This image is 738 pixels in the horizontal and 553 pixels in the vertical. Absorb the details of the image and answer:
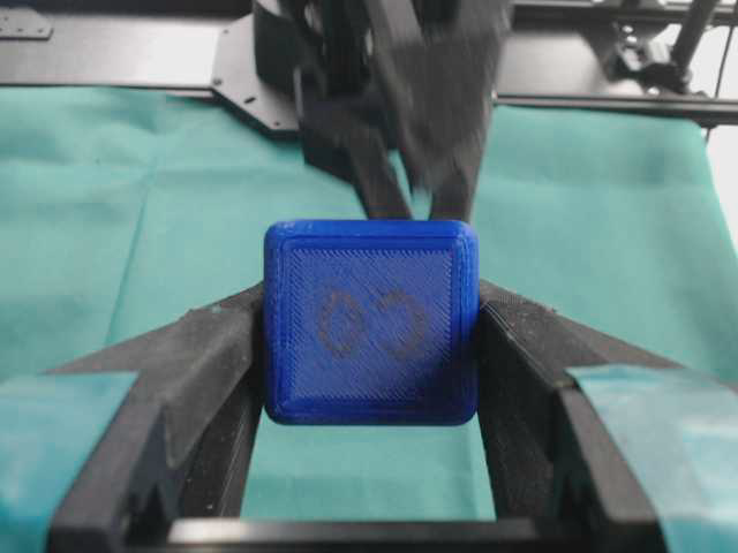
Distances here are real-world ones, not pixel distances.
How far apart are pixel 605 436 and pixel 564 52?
69.7cm

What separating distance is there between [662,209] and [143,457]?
56.9cm

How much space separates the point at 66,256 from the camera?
20.70 inches

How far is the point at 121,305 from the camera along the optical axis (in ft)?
1.641

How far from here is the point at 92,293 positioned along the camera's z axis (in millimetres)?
506

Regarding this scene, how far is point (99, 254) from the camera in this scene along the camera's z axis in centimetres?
52.9

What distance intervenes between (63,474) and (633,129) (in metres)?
0.639

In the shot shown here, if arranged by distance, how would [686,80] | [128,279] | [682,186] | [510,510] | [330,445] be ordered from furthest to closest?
[686,80]
[682,186]
[128,279]
[330,445]
[510,510]

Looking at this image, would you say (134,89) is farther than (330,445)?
Yes

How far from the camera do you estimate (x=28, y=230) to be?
0.540 m

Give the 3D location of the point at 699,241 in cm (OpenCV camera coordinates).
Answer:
(26.4, -2.4, 56.3)

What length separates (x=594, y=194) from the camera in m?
0.591

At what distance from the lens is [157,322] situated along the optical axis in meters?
0.493

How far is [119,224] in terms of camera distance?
54.8 centimetres

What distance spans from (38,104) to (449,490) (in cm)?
46.2

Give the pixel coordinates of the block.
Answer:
[370, 322]

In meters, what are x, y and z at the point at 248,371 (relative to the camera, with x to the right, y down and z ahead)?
(-0.020, 0.018, 0.137)

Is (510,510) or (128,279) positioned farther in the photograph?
(128,279)
